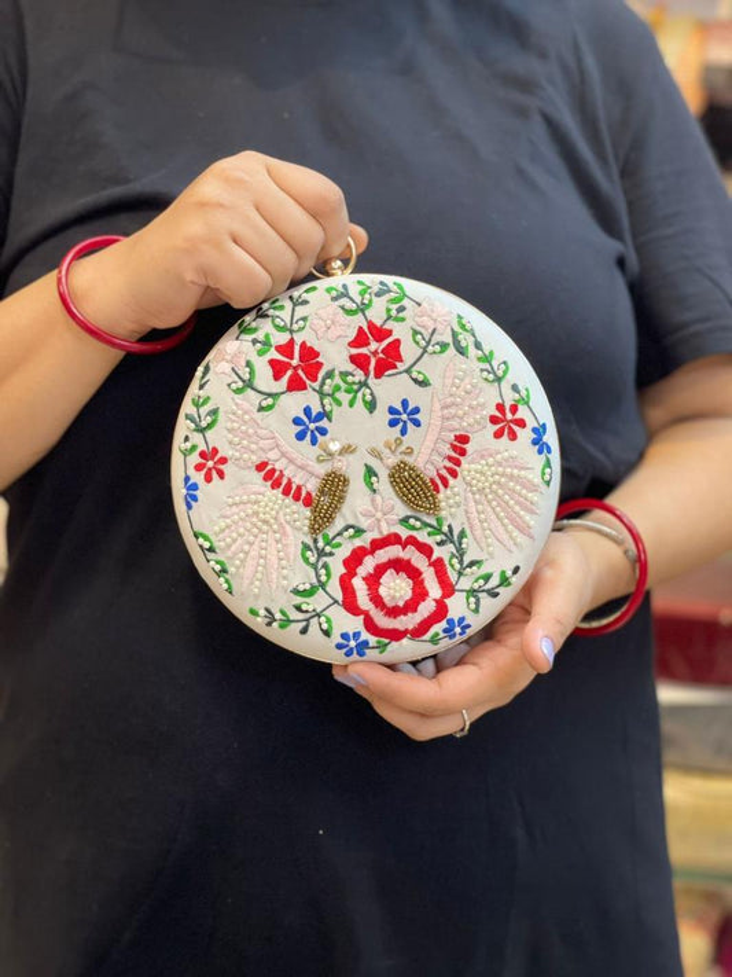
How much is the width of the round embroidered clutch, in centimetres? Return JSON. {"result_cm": 17.4}
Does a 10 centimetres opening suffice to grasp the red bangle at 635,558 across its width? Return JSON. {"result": true}
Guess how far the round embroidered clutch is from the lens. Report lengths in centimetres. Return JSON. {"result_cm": 72.6}
